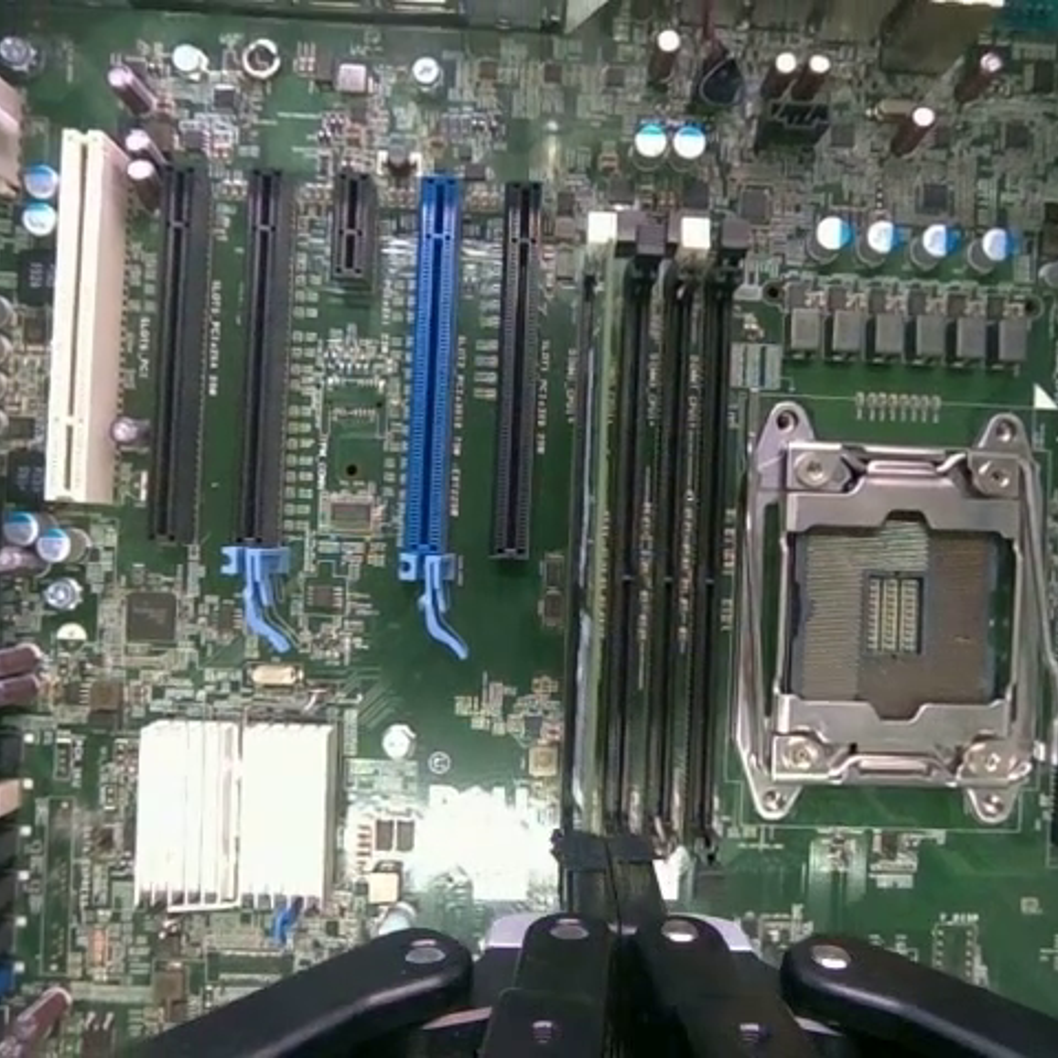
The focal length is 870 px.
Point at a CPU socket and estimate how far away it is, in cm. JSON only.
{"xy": [895, 644], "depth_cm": 21.6}
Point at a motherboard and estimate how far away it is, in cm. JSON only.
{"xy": [679, 424], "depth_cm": 21.6}
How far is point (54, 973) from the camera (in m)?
0.211
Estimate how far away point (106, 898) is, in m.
0.211
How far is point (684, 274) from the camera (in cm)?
20.8
